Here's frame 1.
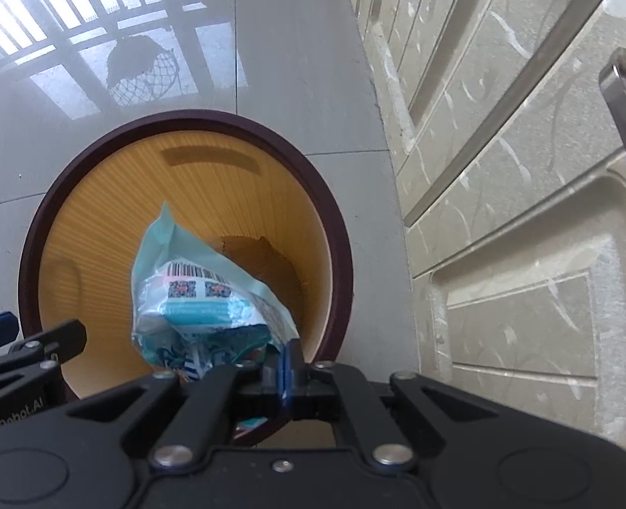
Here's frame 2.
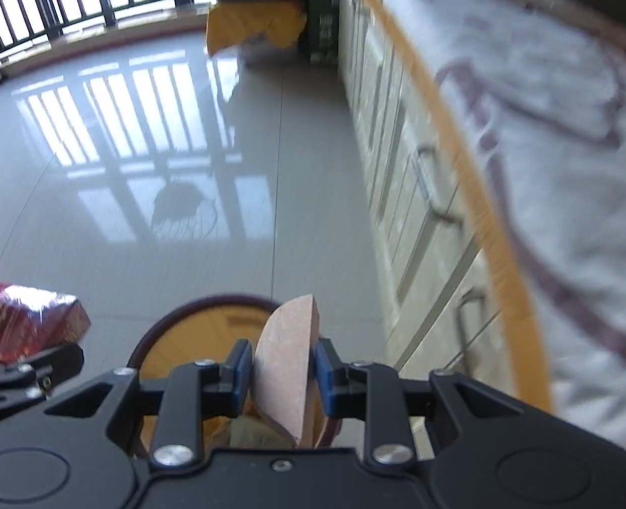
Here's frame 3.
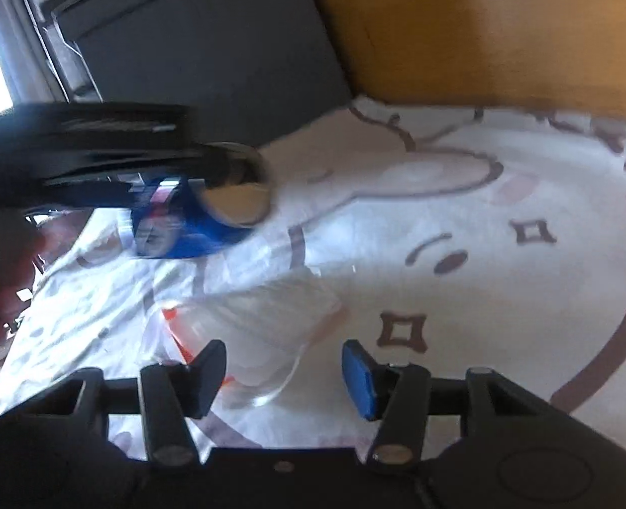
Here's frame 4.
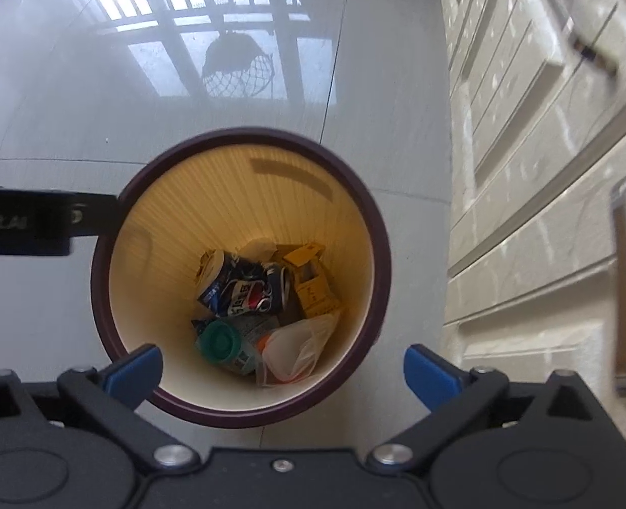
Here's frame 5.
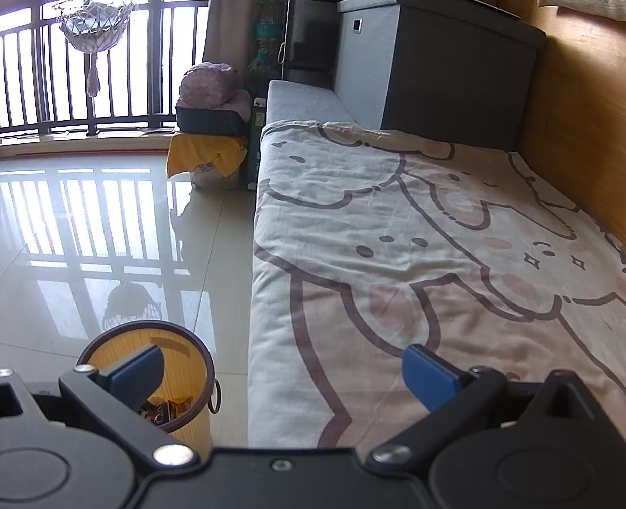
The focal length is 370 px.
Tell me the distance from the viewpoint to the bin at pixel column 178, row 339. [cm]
66.1 cm

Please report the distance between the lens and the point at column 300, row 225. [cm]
43.1 cm

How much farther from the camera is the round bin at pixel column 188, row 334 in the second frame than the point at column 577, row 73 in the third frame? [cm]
22.6 cm

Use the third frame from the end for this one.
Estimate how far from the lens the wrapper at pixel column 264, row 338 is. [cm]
19.2 cm

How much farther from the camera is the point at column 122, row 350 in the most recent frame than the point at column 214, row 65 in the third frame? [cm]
17.4 cm

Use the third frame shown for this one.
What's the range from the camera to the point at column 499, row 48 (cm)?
29.6 cm

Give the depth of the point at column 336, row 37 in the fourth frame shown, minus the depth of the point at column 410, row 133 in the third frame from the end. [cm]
26.3 cm

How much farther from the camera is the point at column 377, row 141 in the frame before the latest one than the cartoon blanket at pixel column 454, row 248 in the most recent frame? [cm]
16.1 cm

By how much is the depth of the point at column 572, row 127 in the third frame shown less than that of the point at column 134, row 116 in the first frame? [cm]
30.3 cm

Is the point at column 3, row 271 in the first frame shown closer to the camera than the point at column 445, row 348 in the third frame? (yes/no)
no

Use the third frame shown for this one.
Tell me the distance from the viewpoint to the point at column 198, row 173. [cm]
17.5 cm

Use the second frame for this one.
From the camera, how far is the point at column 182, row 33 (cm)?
158.5 cm

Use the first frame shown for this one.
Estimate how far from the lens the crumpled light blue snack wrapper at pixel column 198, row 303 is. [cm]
13.0 cm

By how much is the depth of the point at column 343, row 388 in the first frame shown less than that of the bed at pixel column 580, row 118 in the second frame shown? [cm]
9.9 cm

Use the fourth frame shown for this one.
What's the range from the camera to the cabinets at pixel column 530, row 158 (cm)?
25.0 cm

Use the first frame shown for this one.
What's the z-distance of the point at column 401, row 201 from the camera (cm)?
44.3 cm

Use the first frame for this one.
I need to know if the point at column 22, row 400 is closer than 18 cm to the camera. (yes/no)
yes

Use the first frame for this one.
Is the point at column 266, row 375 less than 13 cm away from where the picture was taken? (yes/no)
yes

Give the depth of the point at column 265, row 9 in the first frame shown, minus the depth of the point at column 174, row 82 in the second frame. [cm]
-66.7 cm

